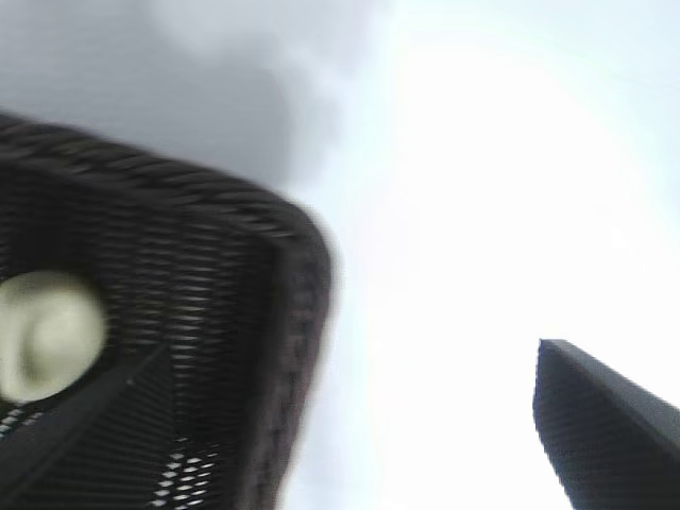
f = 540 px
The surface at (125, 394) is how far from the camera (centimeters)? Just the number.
10.0

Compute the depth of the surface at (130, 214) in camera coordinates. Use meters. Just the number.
0.292

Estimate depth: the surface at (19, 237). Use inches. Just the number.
11.2

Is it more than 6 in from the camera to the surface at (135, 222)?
yes

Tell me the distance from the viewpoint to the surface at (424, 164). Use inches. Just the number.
11.1

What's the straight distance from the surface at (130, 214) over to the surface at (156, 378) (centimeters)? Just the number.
19.9

